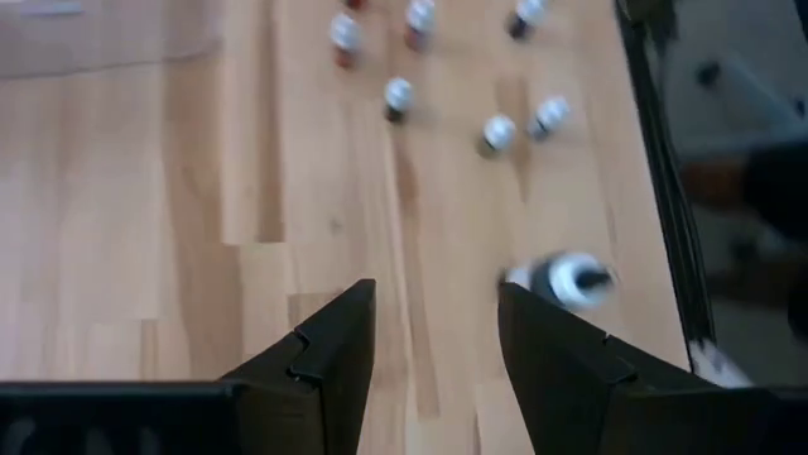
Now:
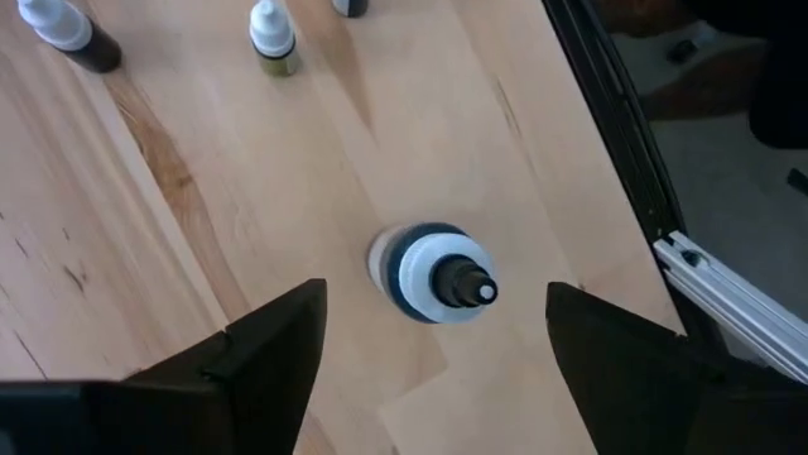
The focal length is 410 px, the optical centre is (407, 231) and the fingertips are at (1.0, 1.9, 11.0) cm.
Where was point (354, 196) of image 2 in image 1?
[502, 238]
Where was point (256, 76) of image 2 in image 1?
[471, 153]
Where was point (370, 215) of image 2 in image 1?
[507, 252]
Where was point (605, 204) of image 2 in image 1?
[660, 302]
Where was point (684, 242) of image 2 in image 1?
[713, 349]
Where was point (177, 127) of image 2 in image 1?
[420, 166]
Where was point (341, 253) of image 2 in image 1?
[483, 270]
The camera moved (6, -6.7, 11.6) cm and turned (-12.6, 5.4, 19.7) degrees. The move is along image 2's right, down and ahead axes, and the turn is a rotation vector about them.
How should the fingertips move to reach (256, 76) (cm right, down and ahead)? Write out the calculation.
In image 1: (471, 153)
Lens distortion: small
Corrected for the turn = (471, 153) rotated by (12.6, -5.4, -19.7) degrees = (388, 45)
Shift in x = 388 - 256 = 132 px
Pixels from centre = 388 - 407 = -19 px
Depth = (focal length × move right - pixels from centre × move ahead) / shift = (410 × 6 - (-19) × 11.6) / 132 = (2460 - (-220.4)) / 132 = 2680.4 / 132 = 20.3 cm
Right of the camera = (x - centre x) × depth / focal length = (256 - 407) × 20.3 / 410 = -7.5 cm
Down from the camera = (y - centre y) × depth / focal length = (76 - 231) × 20.3 / 410 = -7.7 cm
Offset = (right, down, depth) - fingertips = (-7.5, -7.7, 20.3) - (1.0, 1.9, 11.0) = (-8.5, -9.6, 9.3) cm
Between the fingers? no
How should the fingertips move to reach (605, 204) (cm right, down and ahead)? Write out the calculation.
In image 1: (660, 302)
Lens distortion: small
Corrected for the turn = (660, 302) rotated by (12.6, -5.4, -19.7) degrees = (605, 133)
Shift in y = 133 - 204 = -71 px
Pixels from centre = 133 - 231 = -98 px
Depth = (focal length × move down - pixels from centre × move ahead) / shift = (410 × (-6.7) - (-98) × 11.6) / (-71) = (-2747 - (-1136.8)) / (-71) = -1610.2 / (-71) = 22.7 cm
Right of the camera = (x - centre x) × depth / focal length = (605 - 407) × 22.7 / 410 = 11.0 cm
Down from the camera = (y - centre y) × depth / focal length = (204 - 231) × 22.7 / 410 = -1.5 cm
Offset = (right, down, depth) - fingertips = (11.0, -1.5, 22.7) - (1.0, 1.9, 11.0) = (10.0, -3.4, 11.7) cm
Between the fingers? no
